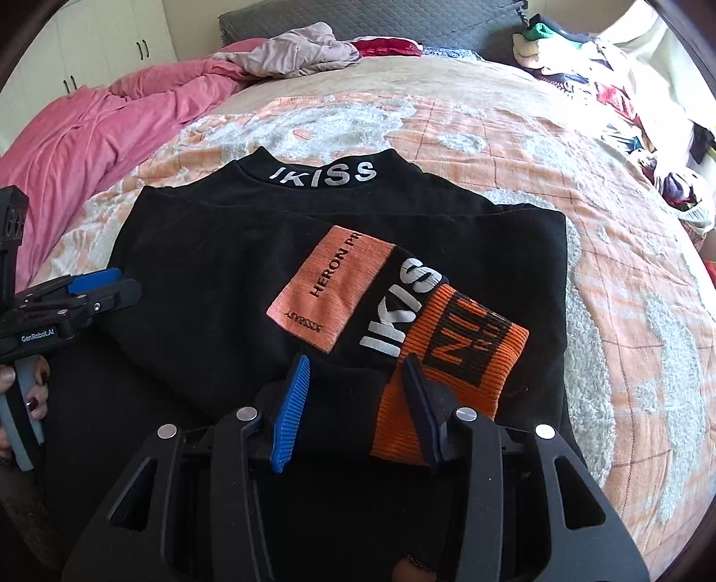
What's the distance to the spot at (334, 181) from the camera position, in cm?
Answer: The range from the camera to the spot at (334, 181) is 20.6 centimeters.
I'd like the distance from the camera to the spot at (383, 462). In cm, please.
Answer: In this image, the depth of the spot at (383, 462) is roughly 9.4 centimeters.
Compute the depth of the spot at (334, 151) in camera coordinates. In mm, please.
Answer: Looking through the camera, the spot at (334, 151) is about 265 millimeters away.
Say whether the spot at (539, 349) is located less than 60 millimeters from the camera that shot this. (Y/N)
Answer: N
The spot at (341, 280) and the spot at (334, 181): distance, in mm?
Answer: The Euclidean distance from the spot at (341, 280) to the spot at (334, 181) measures 105 millimeters.
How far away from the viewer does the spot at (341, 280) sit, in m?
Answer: The spot at (341, 280) lies at roughly 0.142 meters from the camera.
